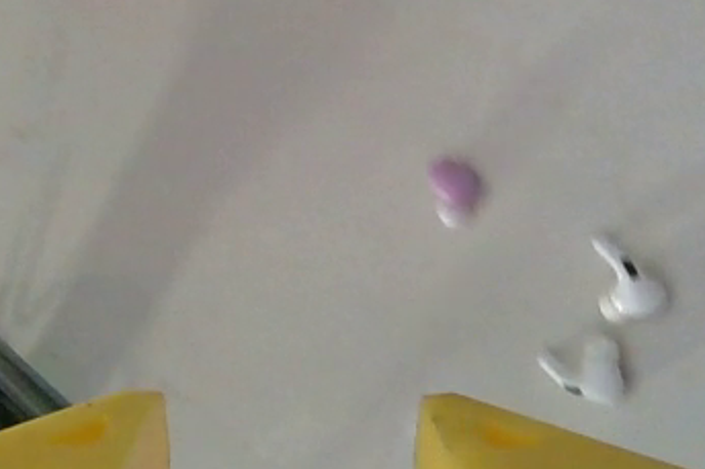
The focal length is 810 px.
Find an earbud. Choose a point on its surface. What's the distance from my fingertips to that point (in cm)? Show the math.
Where the fingertips would meet: at (292, 429), depth: about 9.4 cm
Earbud: at (593, 377), depth: about 28.2 cm
Ahead = object depth - fingertip depth = 28.2 - 9.4 = 18.8 cm
Right of the fingertips: about 10.9 cm
Down from the fingertips: about 5.0 cm
Straight-line distance = sqrt(ahead^2 + right^2 + down^2) = sqrt(18.8^2 + 10.9^2 + 5.0^2) = 22.3 cm
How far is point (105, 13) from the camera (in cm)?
52.2
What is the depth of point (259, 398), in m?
0.402
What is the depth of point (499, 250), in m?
0.323
